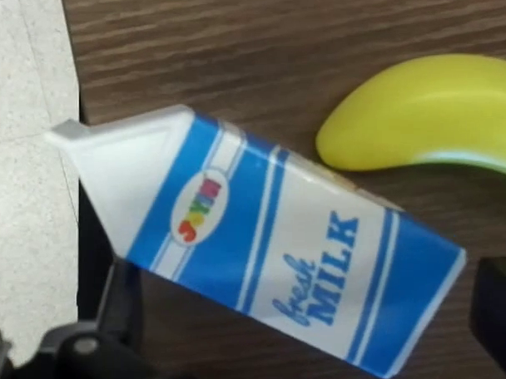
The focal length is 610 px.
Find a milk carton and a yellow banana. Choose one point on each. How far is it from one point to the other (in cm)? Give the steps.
Milk carton: at (228, 215), depth ≈ 13.9 cm
Yellow banana: at (468, 110), depth ≈ 16.0 cm
Offset in the image plane ≈ 7.0 cm
Depth offset = 16.0 - 13.9 = 2.1 cm
Total distance = √(offset in the image plane² + depth offset²) = √(7.0² + 2.1²) = 7.3 cm
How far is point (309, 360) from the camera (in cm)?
20.6
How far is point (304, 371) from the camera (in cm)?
20.7
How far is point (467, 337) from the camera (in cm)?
20.5
